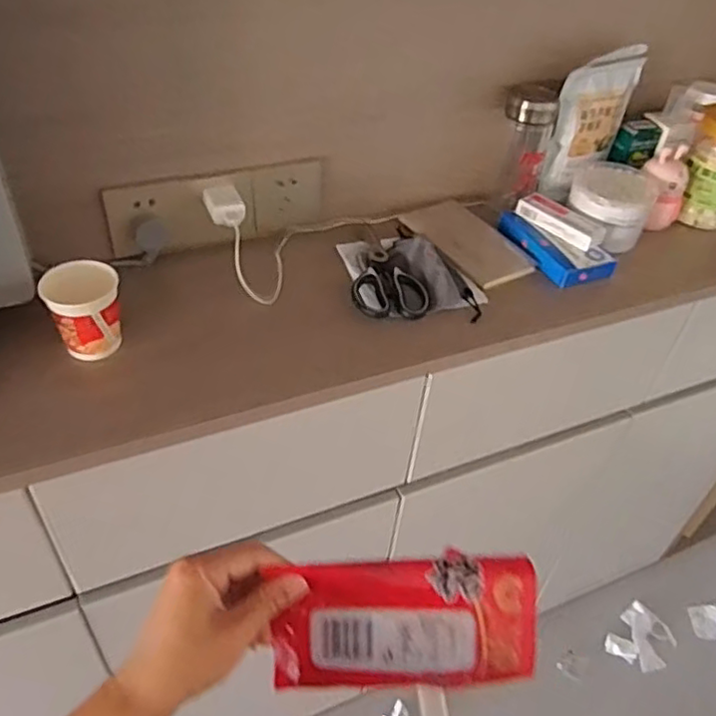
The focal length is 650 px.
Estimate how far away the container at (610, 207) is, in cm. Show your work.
Edges: (642, 170), (608, 251)
Real span ≈ 11.9 cm
Span in pixels = √((642 − 608)² + (251 − 170)²) = 88 px
Depth = focal length × real span ÷ span in pixels = 650 × 11.9 ÷ 88 = 87.9 cm
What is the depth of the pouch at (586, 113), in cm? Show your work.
Edges: (621, 47), (557, 201)
Real span ≈ 22.6 cm
Span in pixels = √((621 − 557)² + (201 − 47)²) = 167 px
Depth = focal length × real span ÷ span in pixels = 650 × 22.6 ÷ 167 = 88.0 cm
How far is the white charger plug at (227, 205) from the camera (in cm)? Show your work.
Edges: (204, 205), (246, 205)
Real span ≈ 4.7 cm
Span in pixels = 246 − 204 = 42 px
Depth = focal length × real span ÷ span in pixels = 650 × 4.7 ÷ 42 = 72.7 cm
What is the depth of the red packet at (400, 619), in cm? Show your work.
Edges: (271, 635), (536, 610)
Real span ≈ 16.6 cm
Span in pixels = √((536 − 271)² + (635 − 610)²) = 266 px
Depth = focal length × real span ÷ span in pixels = 650 × 16.6 ÷ 266 = 40.6 cm
